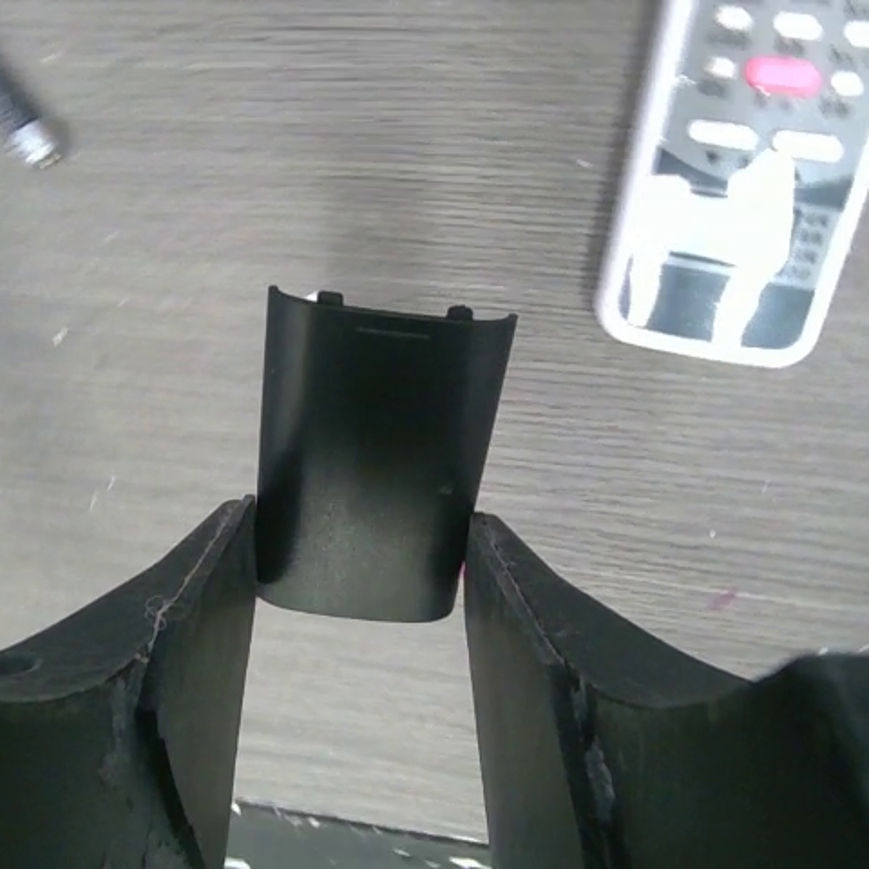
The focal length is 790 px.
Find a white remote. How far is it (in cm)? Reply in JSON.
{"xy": [775, 80], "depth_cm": 17.3}
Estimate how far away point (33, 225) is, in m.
0.229
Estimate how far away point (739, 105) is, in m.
0.175
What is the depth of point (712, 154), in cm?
18.0
